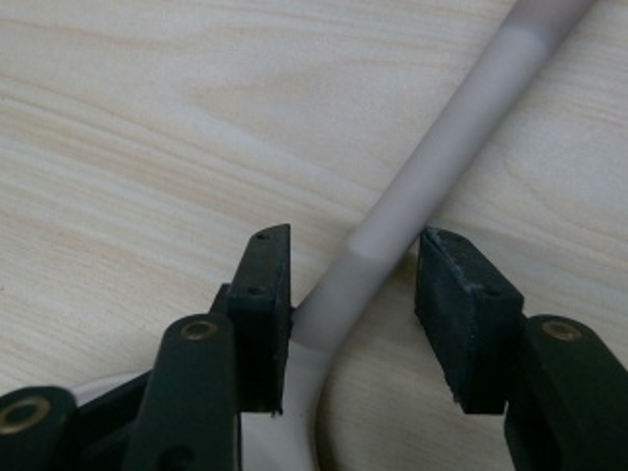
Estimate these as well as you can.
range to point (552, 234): 11.1cm
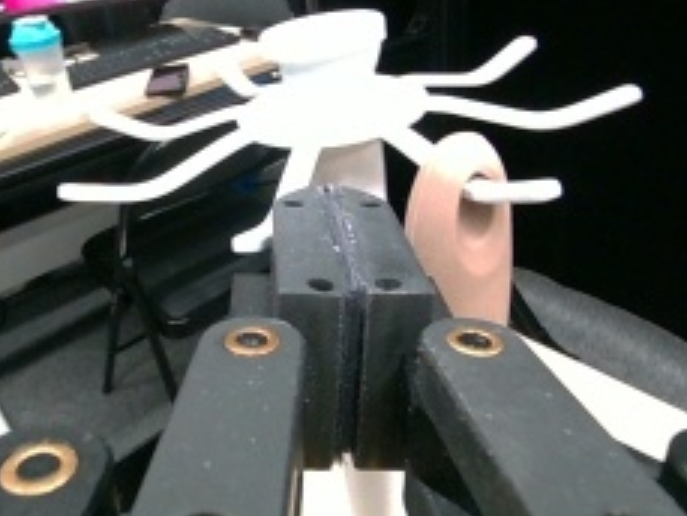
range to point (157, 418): 151.9cm
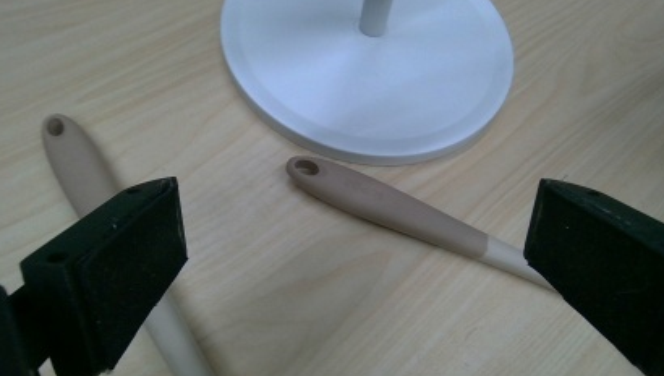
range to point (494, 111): 23.3cm
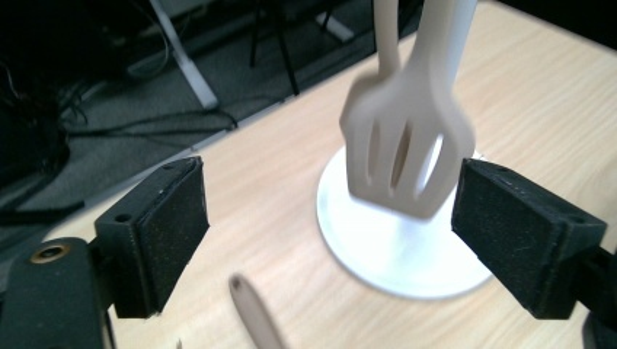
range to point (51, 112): 145.7cm
